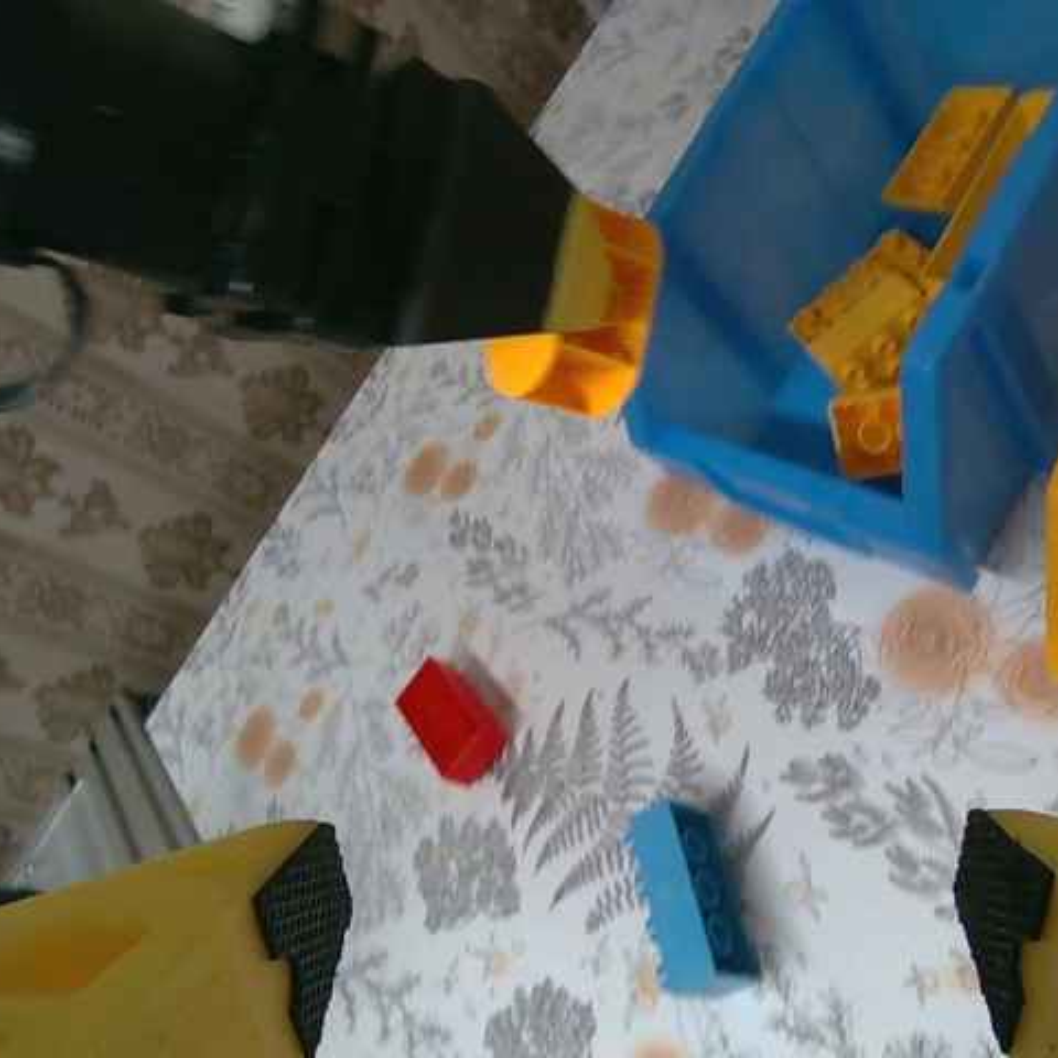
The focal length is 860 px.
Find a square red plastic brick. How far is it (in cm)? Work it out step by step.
Pixel: (455, 728)
Endpoints: (422, 742), (480, 698)
Size in the image = √((480 - 422)² + (742 - 698)²) = 73 px
Actual size ≈ 3.6 cm
Distance = focal length × actual size / size in the image = 860 × 3.6 / 73 = 42.4 cm
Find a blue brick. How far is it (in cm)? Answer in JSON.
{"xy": [686, 882], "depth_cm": 29.9}
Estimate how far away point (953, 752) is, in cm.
29.6
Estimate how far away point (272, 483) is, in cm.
71.5
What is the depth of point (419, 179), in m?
0.185
